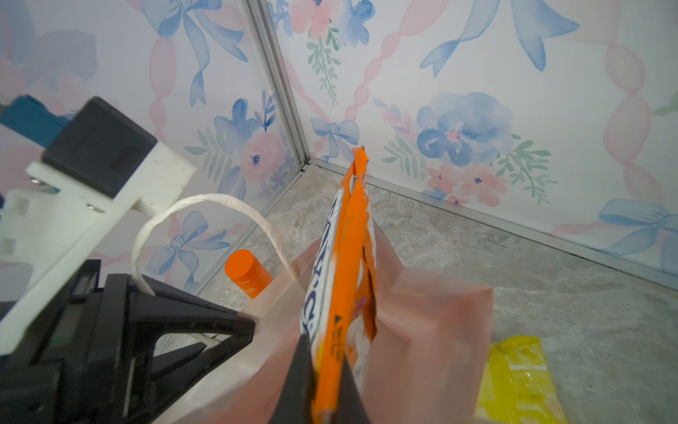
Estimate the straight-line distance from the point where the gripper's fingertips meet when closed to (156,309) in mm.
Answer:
87

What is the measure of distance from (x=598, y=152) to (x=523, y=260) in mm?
178

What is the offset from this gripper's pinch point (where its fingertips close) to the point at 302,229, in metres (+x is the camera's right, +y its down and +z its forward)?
(-0.043, -0.012, 0.453)

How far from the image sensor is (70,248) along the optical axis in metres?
0.097

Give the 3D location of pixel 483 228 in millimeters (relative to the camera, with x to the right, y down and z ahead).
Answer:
(316, 29, 459)

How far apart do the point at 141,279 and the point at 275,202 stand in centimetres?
49.9

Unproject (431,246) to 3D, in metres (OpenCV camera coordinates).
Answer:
(0.213, 0.062, 0.458)

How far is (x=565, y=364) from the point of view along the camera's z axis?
32.1 centimetres

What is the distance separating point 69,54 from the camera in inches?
11.88

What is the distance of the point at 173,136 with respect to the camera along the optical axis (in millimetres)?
433

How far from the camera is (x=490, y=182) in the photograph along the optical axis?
44.6 centimetres

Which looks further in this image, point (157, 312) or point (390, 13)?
point (390, 13)

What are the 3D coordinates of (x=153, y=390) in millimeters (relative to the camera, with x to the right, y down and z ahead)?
(-92, 92, 130)

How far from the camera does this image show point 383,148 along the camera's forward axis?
0.542 meters

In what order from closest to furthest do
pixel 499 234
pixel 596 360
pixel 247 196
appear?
pixel 596 360, pixel 499 234, pixel 247 196

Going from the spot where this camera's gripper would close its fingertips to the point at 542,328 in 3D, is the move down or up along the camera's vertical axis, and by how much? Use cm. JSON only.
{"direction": "down", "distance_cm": 11.0}

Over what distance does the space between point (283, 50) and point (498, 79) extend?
0.414 metres

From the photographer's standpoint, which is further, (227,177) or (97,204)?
(227,177)

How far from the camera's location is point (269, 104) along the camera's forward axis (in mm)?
587

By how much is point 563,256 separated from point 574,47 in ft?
0.985

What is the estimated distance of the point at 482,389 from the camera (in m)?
0.295

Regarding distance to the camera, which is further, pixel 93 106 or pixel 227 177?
pixel 227 177

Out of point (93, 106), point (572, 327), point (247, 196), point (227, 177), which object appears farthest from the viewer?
point (247, 196)

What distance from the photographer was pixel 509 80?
33.2 centimetres

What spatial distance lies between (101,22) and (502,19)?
521 mm

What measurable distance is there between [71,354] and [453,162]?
1.748ft

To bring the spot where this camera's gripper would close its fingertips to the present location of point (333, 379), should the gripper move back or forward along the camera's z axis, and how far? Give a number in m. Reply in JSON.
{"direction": "back", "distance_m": 0.028}
